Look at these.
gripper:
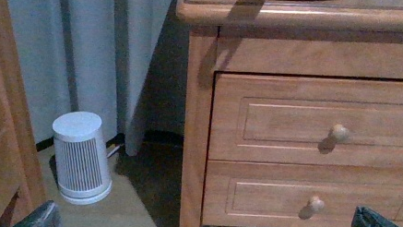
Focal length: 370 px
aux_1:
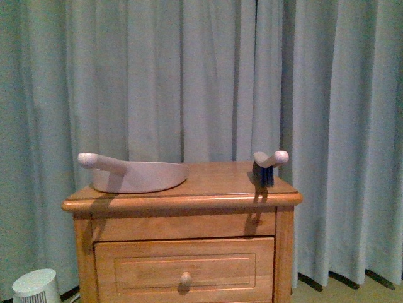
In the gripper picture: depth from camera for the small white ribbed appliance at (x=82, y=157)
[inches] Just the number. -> 32.7
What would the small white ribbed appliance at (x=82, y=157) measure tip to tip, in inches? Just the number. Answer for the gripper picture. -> 8.6
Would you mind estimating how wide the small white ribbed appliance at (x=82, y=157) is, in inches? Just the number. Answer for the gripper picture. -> 5.0
